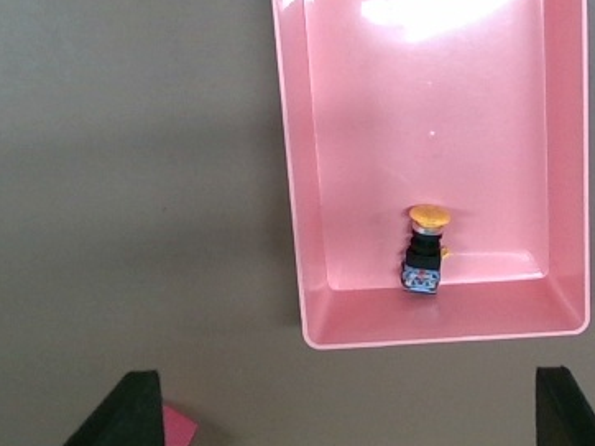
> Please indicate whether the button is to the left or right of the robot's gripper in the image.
Right.
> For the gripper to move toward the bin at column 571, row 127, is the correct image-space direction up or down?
Up.
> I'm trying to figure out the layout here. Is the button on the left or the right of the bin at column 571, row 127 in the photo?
Left.
